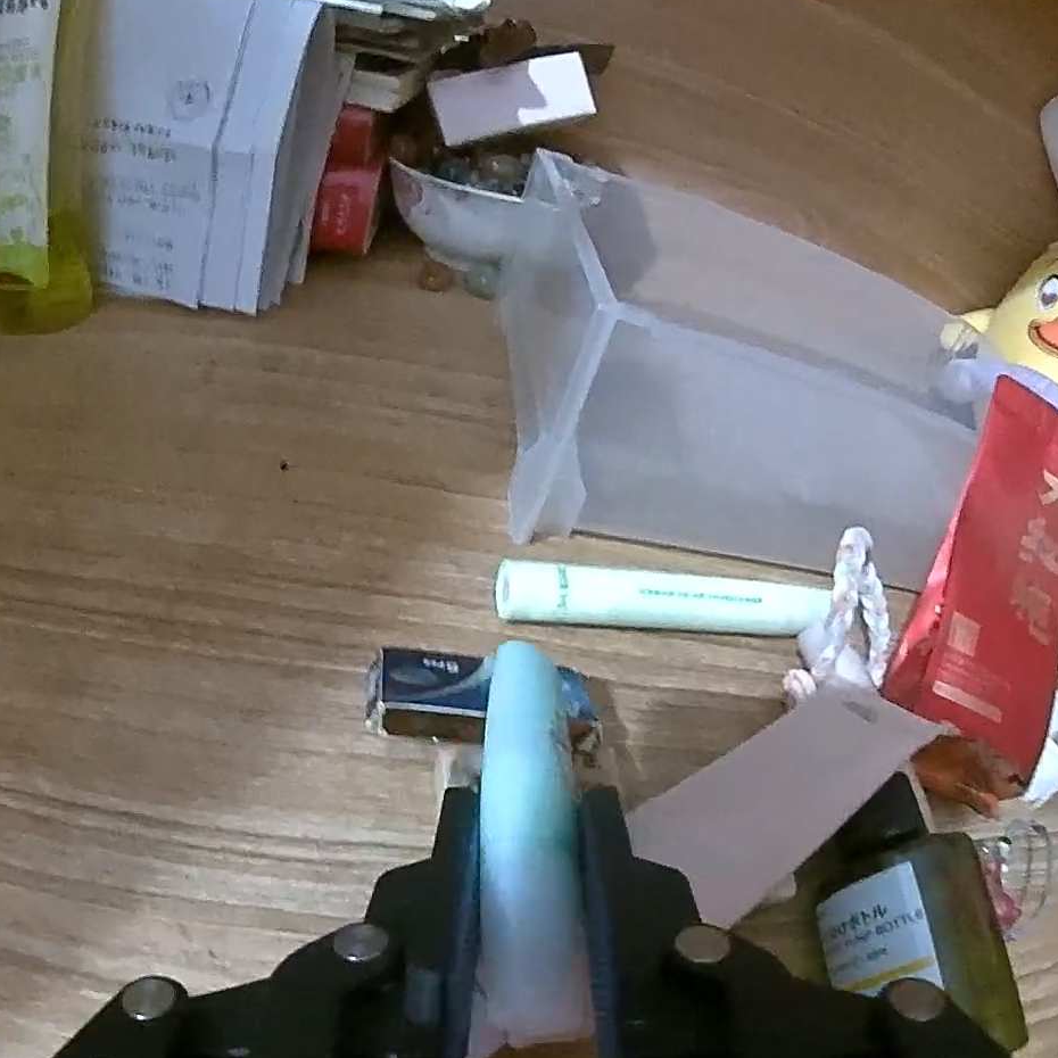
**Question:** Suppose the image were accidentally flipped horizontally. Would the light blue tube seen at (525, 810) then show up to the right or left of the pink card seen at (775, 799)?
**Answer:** right

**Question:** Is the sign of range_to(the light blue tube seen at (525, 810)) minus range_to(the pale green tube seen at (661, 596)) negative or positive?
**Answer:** negative

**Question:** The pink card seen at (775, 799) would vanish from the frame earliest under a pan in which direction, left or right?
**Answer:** left

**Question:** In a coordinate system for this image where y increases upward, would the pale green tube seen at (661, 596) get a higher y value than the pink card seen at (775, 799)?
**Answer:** yes

